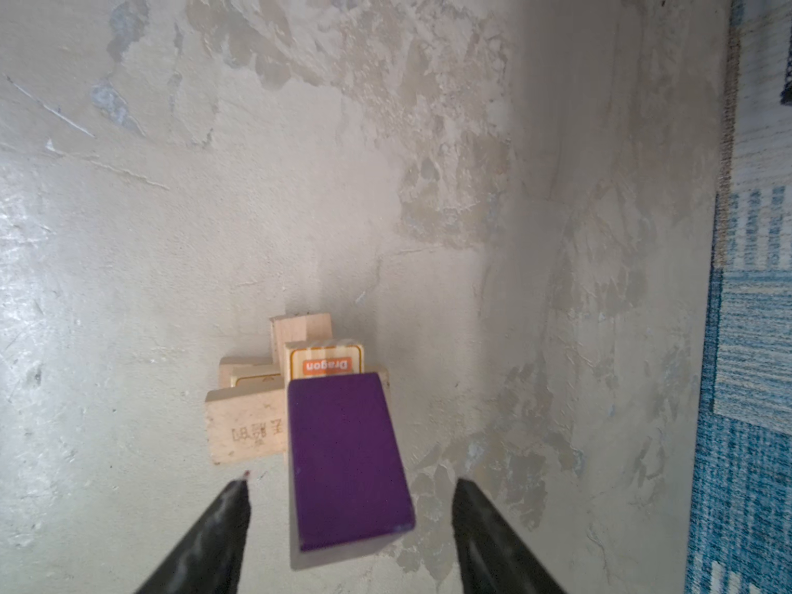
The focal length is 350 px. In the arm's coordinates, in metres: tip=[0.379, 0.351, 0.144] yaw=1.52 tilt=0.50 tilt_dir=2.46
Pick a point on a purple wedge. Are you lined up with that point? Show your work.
Purple wedge: pixel (347, 459)
Spot straight below the gripper: (347, 507)
Gap right in the picture ≈ -0.001 m
Gap up in the picture ≈ 0.013 m
Picture right, in the arm's axes = (cos(yaw), sin(yaw)) = (cos(1.52), sin(1.52)) = (0.051, 0.999)
Picture up, in the arm's axes = (-sin(yaw), cos(yaw)) = (-0.999, 0.051)
Move = gap right · picture right + gap up · picture up = -0.001 · (0.051, 0.999) + 0.013 · (-0.999, 0.051) = (-0.013, 0.000) m
Target = tip + move = (0.379, 0.351) + (-0.013, 0.000) = (0.366, 0.351) m
Distance to move = √((-0.013)² + 0.000²) = 0.013 m
Lined up (within 0.02 m)? 0.013 < 0.02, so yes
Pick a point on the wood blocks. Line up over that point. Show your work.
Wood blocks: pixel (244, 432)
Spot straight below the gripper: (347, 507)
Gap right in the picture ≈ -0.025 m
Gap up in the picture ≈ 0.003 m
Picture right, in the arm's axes = (cos(yaw), sin(yaw)) = (cos(1.52), sin(1.52)) = (0.051, 0.999)
Picture up, in the arm's axes = (-sin(yaw), cos(yaw)) = (-0.999, 0.051)
Move = gap right · picture right + gap up · picture up = -0.025 · (0.051, 0.999) + 0.003 · (-0.999, 0.051) = (-0.004, -0.025) m
Target = tip + move = (0.379, 0.351) + (-0.004, -0.025) = (0.375, 0.326) m
Distance to move = √((-0.004)² + (-0.025)²) = 0.025 m
Lined up before moving (within 0.02 m)? 0.025 ≥ 0.02, so no
